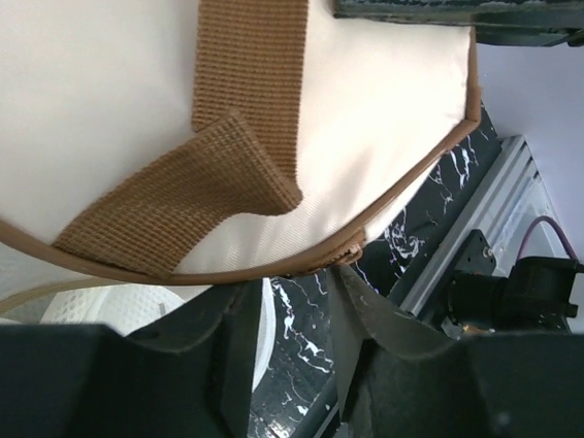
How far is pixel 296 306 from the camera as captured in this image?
1.241ft

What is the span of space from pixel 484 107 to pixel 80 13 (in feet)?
1.98

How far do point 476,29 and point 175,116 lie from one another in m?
0.10

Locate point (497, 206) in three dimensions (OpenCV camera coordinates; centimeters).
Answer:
(30.5, -1.8, 58.6)

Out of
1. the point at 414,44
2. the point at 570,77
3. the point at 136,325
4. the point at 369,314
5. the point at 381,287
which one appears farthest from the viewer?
the point at 570,77

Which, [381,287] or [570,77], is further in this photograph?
[570,77]

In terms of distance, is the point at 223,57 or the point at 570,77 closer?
the point at 223,57

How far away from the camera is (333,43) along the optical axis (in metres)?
0.11

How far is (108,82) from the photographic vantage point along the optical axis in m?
0.10

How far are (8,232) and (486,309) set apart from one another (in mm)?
459

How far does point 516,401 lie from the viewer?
31mm

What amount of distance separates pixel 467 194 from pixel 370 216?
19.40 inches

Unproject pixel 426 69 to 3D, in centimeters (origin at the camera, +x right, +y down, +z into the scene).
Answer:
(4.1, -4.5, 11.9)

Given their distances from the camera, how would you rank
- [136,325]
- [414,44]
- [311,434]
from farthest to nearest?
[311,434] → [136,325] → [414,44]

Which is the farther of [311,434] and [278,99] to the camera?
[311,434]

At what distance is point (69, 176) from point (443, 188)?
1.602 ft

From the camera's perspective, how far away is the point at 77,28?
0.312 ft

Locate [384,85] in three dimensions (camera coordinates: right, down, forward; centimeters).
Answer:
(2.7, -3.9, 11.6)

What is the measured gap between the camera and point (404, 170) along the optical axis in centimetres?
11.7

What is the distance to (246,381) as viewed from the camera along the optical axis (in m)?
0.11

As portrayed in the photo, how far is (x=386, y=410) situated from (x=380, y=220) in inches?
2.70

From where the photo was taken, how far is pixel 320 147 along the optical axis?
0.11 meters

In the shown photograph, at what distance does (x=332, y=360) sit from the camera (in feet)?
1.31
